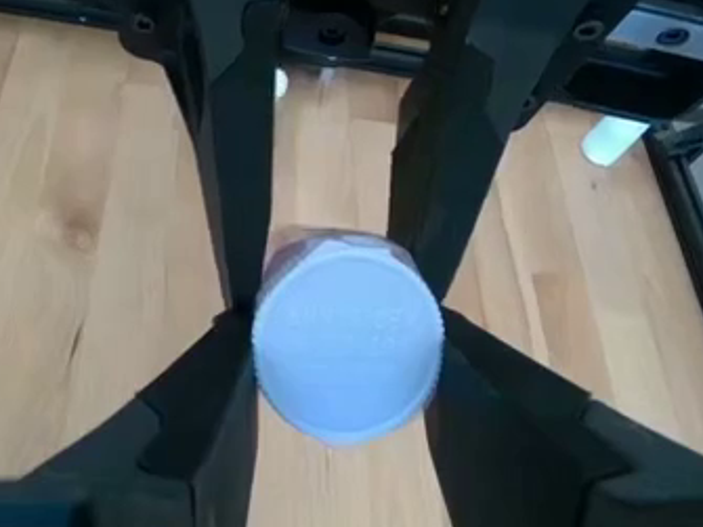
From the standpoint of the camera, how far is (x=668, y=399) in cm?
53.4

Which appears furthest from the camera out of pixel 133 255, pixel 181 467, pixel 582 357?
pixel 582 357

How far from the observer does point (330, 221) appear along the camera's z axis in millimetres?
525

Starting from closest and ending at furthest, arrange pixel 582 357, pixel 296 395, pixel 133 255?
pixel 296 395
pixel 133 255
pixel 582 357

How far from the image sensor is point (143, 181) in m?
0.492

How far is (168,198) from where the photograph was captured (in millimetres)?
491

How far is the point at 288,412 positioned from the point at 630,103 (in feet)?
0.439

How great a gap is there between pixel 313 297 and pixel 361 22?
0.092 m

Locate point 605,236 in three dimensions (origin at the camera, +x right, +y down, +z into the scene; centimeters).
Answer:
(21.3, -2.4, 60.1)

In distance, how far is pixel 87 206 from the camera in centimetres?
46.8

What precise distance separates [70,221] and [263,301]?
0.417m

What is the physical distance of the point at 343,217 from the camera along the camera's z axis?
531 millimetres

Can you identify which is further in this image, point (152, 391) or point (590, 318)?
point (590, 318)

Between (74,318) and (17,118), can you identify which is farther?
(17,118)

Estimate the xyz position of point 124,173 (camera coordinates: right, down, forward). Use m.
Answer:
(-0.172, -0.068, 0.491)

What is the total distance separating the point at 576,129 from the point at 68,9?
1.551 feet

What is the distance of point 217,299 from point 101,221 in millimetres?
101

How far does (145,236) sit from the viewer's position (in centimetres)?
47.1

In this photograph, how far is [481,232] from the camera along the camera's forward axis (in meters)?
0.563

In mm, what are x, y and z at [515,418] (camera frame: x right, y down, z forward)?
(17, 16, 75)

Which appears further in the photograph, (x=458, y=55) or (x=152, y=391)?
(x=458, y=55)

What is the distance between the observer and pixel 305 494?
418 millimetres

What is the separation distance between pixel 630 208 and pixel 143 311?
1.421 ft
